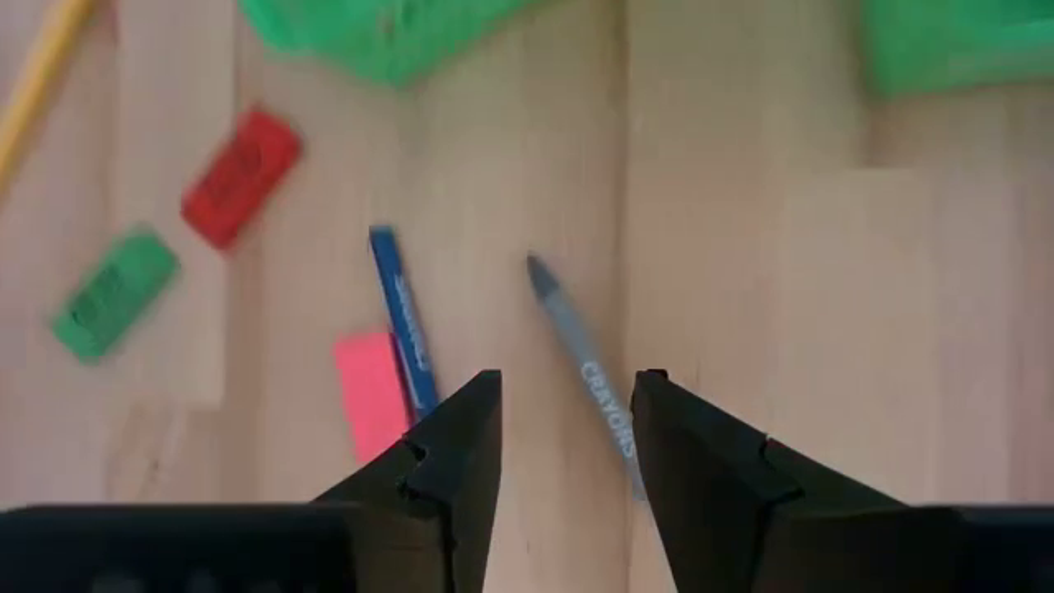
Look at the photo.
Prompt: Reading the image line by line, starting at the top like a page of text, which of the red eraser @ (257, 157) or the grey crayon comes later?
Response: the grey crayon

Prompt: Trimming a strip off just one side edge, which side, left or right, would you crop to cut out the grey crayon but keep the red eraser @ (257, 157)?
Response: right

Prompt: If the wrist rolled 180 degrees so the camera is upside down, would the pink eraser @ (364, 353) show up to the left or right of the grey crayon?
Response: right

Prompt: If arms enter from the left and right edges of the photo and the nearer arm always does the grasp, should the right arm take the pink eraser @ (364, 353)?
Response: no

